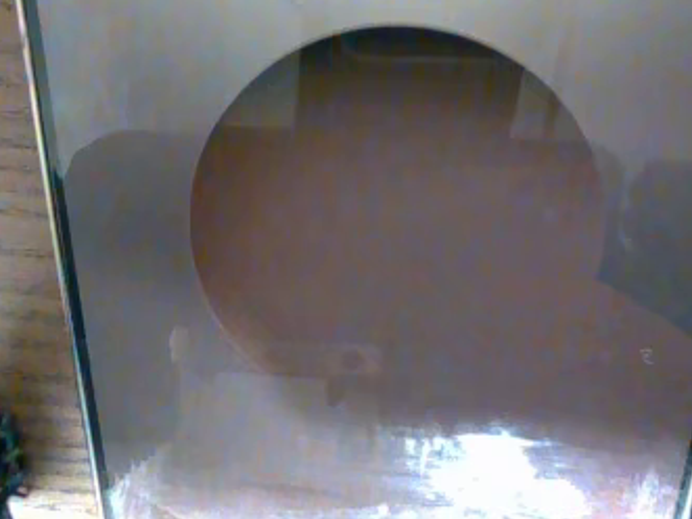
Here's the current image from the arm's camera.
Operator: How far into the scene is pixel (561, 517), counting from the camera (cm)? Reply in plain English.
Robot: About 9.5 cm from the camera.
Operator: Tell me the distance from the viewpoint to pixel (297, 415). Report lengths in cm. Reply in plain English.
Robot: Maybe 9.0 cm.
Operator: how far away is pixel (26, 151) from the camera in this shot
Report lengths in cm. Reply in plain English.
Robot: The depth is 8.2 cm.
